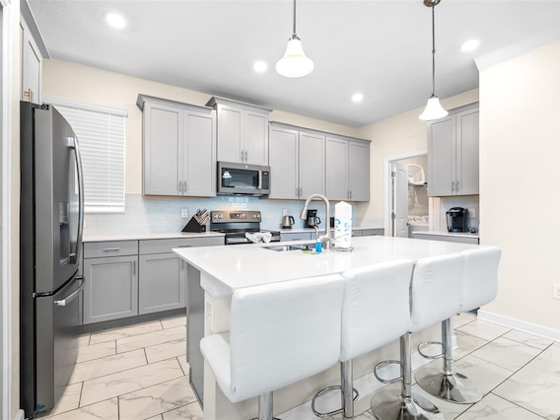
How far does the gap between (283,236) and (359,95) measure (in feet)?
7.45

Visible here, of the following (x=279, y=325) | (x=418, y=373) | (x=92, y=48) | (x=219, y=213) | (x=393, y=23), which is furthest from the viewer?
(x=219, y=213)

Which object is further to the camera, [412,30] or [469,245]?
[412,30]

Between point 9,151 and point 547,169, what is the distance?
4016 millimetres

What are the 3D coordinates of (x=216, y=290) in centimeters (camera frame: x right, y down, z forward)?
(-28, 36, 130)

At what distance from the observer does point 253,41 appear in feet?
9.25

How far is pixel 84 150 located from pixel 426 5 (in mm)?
3605

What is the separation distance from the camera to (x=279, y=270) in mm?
1293

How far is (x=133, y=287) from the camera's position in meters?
3.03

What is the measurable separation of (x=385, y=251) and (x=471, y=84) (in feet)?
10.4

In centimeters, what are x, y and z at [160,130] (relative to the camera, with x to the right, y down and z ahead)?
(-141, -94, 345)

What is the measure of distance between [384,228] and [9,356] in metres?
4.87

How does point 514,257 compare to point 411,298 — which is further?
point 514,257

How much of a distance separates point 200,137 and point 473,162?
11.1ft

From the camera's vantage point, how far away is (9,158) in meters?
1.44

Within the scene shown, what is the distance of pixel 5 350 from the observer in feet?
4.61

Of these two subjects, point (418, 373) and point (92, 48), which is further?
point (92, 48)

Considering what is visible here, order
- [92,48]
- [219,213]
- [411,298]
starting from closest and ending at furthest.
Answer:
[411,298] < [92,48] < [219,213]

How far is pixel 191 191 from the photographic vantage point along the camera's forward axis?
3621mm

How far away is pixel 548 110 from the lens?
8.75 ft

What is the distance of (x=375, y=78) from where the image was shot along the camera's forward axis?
11.7 feet

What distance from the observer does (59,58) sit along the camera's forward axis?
3.15 meters

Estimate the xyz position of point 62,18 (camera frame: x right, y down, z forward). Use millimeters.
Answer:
(-1852, -1636, 2507)
